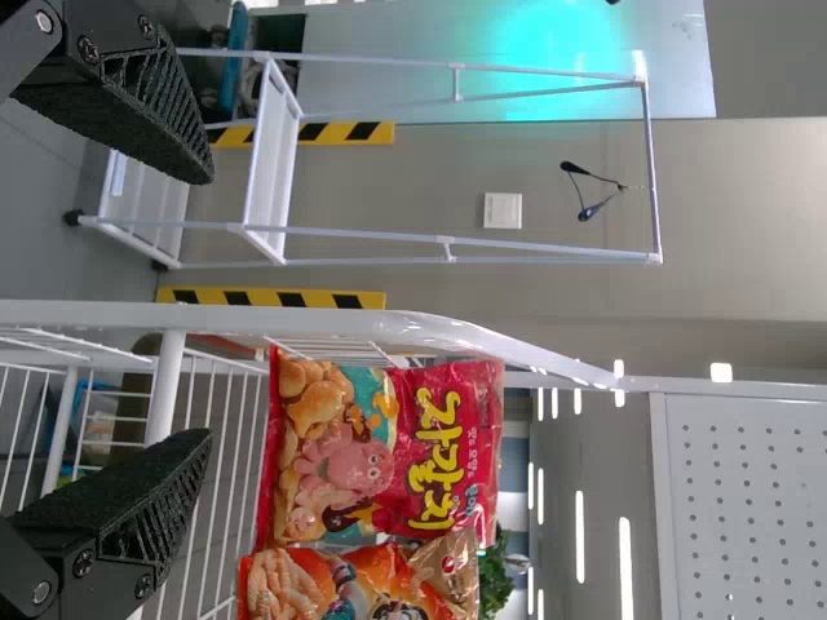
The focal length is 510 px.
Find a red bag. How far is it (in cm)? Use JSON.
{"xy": [375, 448], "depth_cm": 41.9}
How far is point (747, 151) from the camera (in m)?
1.60
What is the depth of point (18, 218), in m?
1.24
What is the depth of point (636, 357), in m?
2.00
